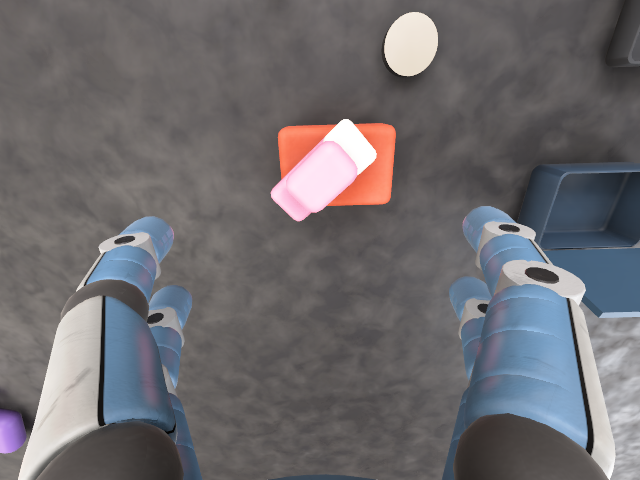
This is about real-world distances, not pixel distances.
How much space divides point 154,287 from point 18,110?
0.270m

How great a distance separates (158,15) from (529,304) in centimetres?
40.3

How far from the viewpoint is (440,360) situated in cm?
51.0

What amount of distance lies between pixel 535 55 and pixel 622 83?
0.373 feet

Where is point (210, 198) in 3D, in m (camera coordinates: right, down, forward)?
(-0.148, -0.056, 0.377)

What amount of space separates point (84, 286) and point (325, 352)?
471mm

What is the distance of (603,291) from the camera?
29.7cm

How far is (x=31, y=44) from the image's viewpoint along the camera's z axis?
0.303m

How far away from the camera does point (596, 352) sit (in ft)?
1.655

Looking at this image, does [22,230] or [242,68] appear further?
[22,230]

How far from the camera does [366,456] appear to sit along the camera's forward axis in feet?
2.094

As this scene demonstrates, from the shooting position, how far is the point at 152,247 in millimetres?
106

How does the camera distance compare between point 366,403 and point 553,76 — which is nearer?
point 553,76

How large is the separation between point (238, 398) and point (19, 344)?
1.284 feet

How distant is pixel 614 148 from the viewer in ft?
1.159

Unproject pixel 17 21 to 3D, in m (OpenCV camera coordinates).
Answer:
(-0.319, -0.231, 0.294)

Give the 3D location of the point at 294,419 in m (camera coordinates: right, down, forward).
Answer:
(-0.053, 0.373, 0.579)

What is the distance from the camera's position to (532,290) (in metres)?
0.066

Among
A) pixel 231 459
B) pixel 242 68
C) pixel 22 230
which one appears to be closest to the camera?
pixel 242 68

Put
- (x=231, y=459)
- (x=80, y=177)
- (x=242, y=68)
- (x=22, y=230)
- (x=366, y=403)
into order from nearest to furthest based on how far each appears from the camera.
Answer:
(x=242, y=68) → (x=80, y=177) → (x=22, y=230) → (x=366, y=403) → (x=231, y=459)

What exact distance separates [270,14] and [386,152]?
0.189 metres

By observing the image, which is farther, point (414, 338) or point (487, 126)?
point (414, 338)

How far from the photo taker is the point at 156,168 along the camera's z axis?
36.0 cm
